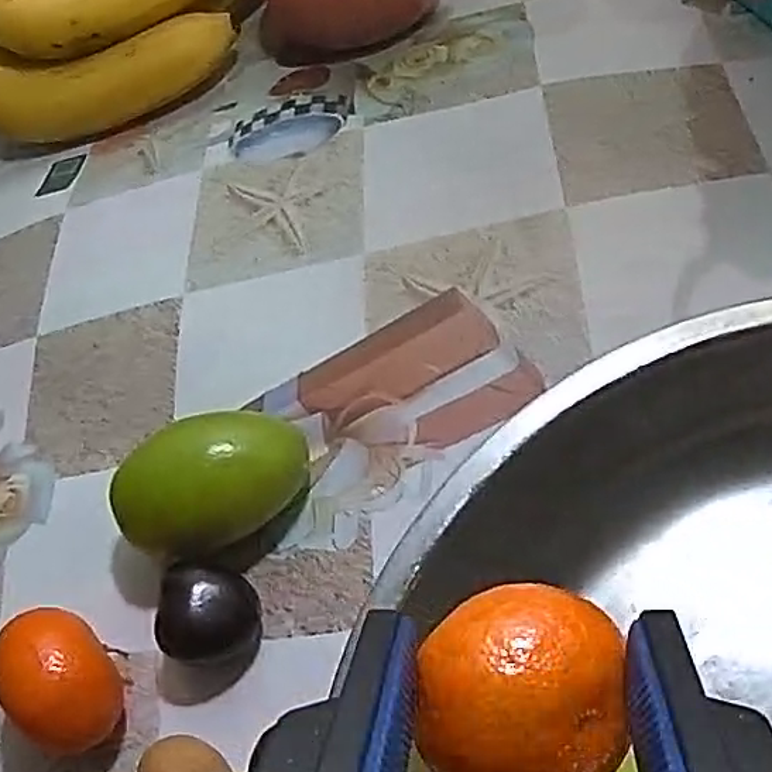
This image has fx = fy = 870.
Prompt: Seen from the camera, does reaching the orange at (518, 702) from its left put the hand between the green fruit at (205, 479) and the orange at (518, 702)?
Response: yes

Prompt: If the gripper were lined up over the orange at (518, 702) but meant to reach the green fruit at (205, 479), which way should it shift in the image, left or right?
Response: left

